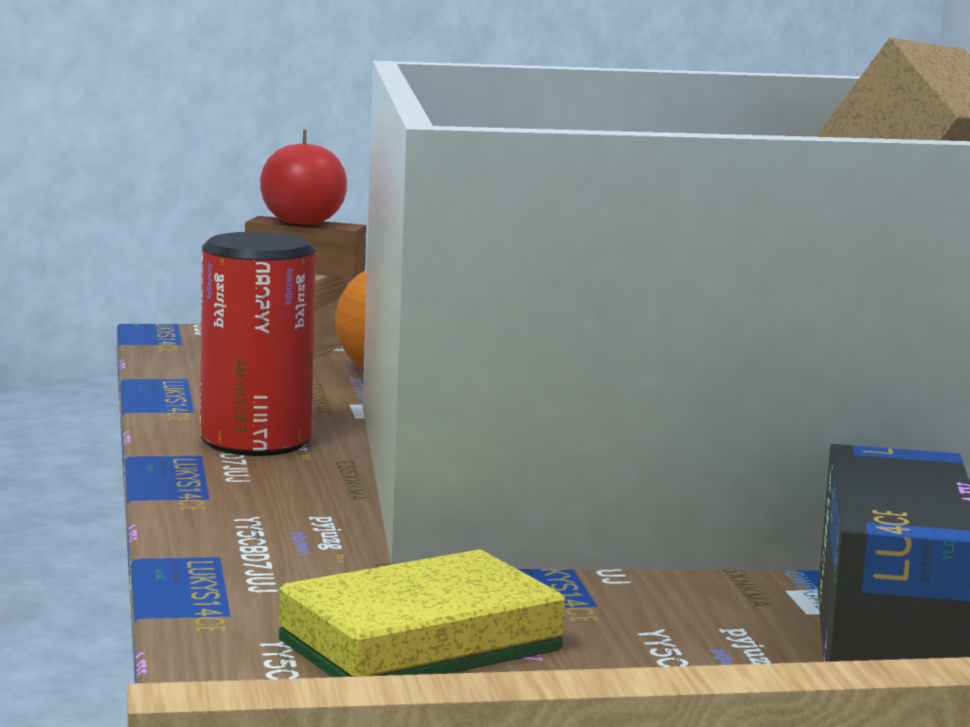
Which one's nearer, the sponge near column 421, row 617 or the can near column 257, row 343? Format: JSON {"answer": "sponge"}
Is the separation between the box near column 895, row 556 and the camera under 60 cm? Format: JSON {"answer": false}
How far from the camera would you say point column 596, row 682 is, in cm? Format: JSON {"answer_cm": 58.4}
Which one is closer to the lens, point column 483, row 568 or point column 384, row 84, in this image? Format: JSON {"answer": "point column 483, row 568"}
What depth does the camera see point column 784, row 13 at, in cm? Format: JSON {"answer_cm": 465.6}
